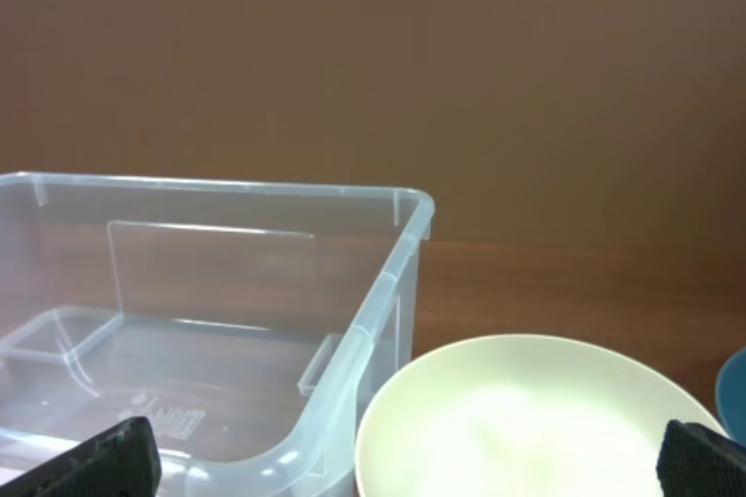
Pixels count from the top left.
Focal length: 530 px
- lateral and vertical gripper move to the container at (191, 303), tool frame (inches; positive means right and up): (-8.1, -6.4)
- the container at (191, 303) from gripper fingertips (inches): 16.6
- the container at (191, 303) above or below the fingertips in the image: above
